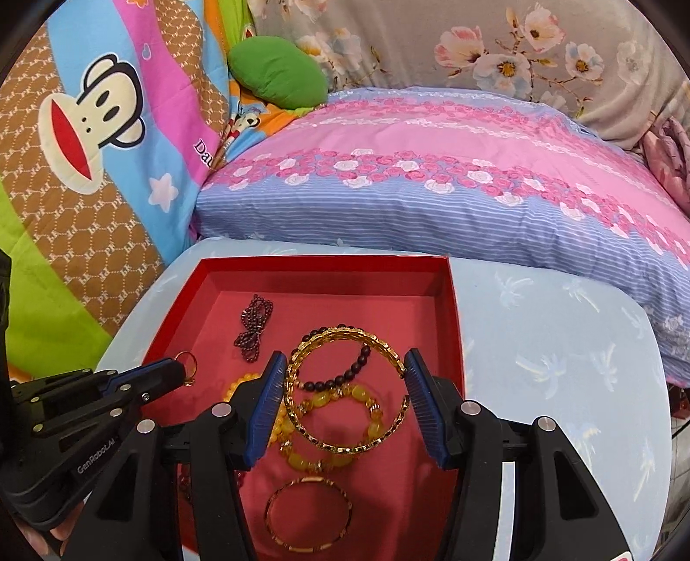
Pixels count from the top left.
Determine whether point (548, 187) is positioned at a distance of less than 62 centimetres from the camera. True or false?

True.

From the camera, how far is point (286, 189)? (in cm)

About 35.0 centimetres.

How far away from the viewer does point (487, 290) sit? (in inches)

About 9.2 inches.

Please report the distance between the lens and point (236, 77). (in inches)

About 21.6 inches.

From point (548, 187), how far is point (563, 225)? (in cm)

About 10.1 centimetres.

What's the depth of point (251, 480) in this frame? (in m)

About 0.146 metres.

